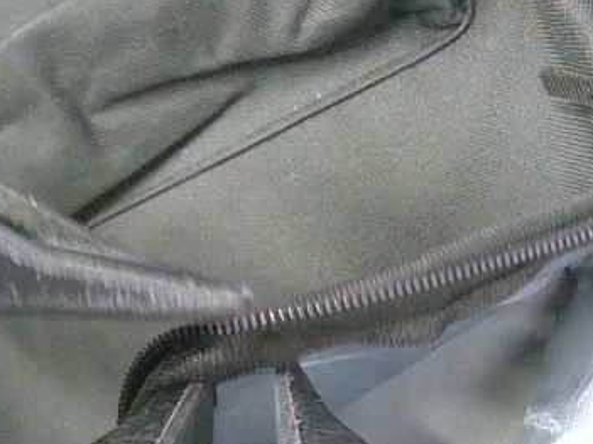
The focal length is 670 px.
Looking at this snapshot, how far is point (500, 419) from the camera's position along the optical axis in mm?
179

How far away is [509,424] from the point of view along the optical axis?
7.01 inches

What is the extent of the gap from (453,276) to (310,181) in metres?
0.095

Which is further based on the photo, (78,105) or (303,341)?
(78,105)

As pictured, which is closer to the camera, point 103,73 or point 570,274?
point 570,274

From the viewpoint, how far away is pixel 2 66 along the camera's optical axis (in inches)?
8.35

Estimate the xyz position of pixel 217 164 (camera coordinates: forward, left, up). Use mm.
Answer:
(227, 27, 19)

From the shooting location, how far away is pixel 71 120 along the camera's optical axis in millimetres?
221

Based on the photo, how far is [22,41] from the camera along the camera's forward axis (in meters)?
0.208

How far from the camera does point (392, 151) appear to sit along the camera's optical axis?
205 mm

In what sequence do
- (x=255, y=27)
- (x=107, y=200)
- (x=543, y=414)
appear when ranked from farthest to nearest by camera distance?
1. (x=107, y=200)
2. (x=255, y=27)
3. (x=543, y=414)

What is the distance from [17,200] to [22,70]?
0.321ft

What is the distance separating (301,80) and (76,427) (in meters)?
0.144

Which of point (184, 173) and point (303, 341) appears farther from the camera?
point (184, 173)

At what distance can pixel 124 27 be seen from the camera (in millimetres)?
208

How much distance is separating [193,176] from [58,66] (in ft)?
0.181

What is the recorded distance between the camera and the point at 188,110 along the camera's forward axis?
22.3 centimetres

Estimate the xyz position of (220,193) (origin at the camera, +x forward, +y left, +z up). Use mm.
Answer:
(226, 26, 9)

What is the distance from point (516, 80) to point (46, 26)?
140 millimetres

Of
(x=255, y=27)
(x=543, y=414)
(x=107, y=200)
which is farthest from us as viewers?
(x=107, y=200)

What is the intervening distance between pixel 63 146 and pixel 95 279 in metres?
0.134

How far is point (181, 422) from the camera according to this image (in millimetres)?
100

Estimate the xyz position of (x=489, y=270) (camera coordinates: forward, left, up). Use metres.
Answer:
(0.128, -0.037, -0.010)
